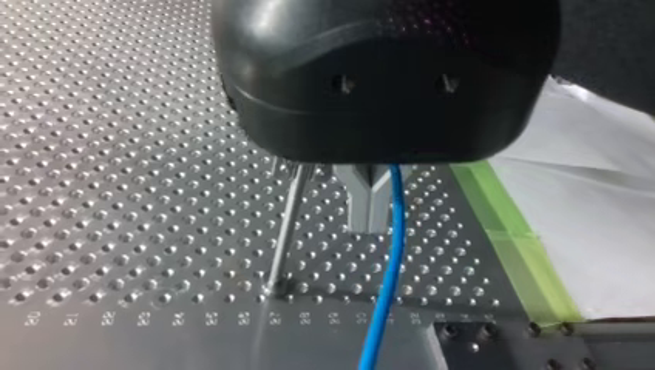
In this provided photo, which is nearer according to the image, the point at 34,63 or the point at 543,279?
the point at 543,279

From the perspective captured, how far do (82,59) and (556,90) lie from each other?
69.7 centimetres

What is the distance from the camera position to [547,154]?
556mm

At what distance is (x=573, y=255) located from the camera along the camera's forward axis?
42.8 centimetres

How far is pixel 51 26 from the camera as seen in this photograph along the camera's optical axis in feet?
1.66

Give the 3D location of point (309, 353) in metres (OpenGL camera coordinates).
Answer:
(-0.015, -0.097, -0.294)

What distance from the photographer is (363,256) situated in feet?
1.20

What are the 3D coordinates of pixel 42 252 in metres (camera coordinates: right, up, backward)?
(-0.187, -0.034, -0.303)

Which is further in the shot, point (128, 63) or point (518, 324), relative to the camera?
point (128, 63)

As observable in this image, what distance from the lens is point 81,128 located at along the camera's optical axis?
397mm

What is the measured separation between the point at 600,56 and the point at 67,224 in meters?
0.80

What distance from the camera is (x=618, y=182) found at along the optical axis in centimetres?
55.9

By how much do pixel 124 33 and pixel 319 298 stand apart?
39.8 cm

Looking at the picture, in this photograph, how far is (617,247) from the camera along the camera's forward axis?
0.45 meters

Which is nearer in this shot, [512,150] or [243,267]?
[243,267]

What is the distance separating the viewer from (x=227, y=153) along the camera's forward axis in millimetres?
419

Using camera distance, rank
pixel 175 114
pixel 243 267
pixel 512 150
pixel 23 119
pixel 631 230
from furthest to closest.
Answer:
pixel 512 150 > pixel 631 230 > pixel 175 114 > pixel 23 119 > pixel 243 267

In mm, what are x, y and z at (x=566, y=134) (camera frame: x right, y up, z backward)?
(308, 86, -623)

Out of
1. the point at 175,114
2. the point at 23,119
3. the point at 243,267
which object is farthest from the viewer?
the point at 175,114

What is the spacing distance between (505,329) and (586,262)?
0.437 feet

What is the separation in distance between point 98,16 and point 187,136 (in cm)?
24.3

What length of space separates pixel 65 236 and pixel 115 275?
50mm

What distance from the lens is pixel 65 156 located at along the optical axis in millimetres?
370
